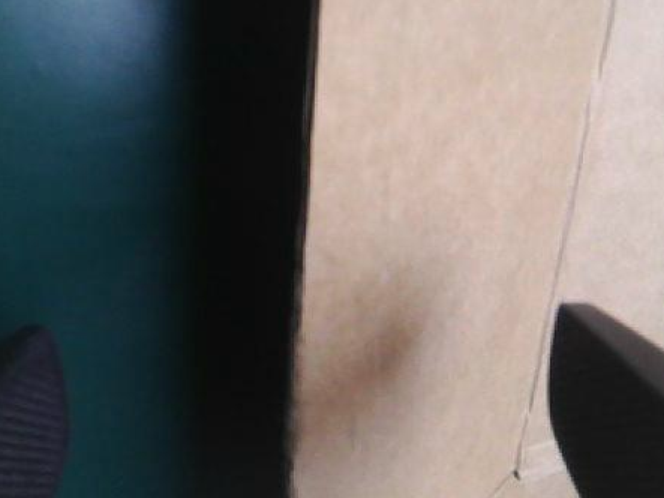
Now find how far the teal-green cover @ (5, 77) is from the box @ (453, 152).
7.4 centimeters
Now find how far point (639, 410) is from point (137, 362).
9.1 centimeters
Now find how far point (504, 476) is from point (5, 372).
14.0 centimeters
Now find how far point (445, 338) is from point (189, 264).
5.1 centimeters
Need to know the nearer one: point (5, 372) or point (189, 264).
point (5, 372)
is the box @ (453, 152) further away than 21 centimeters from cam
no
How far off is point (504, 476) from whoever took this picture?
20.1 centimeters
